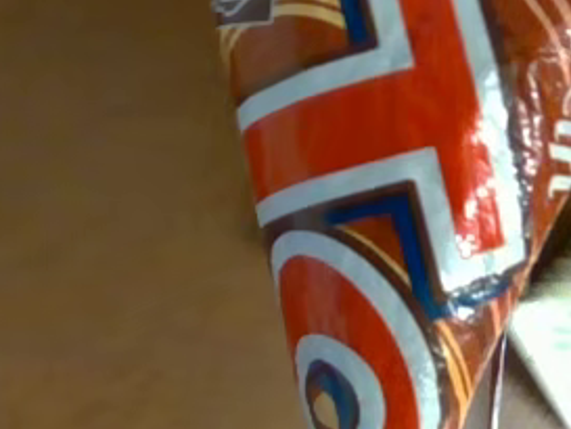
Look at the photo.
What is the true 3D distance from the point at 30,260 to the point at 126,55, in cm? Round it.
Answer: 9 cm
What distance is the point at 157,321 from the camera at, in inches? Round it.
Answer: 10 in
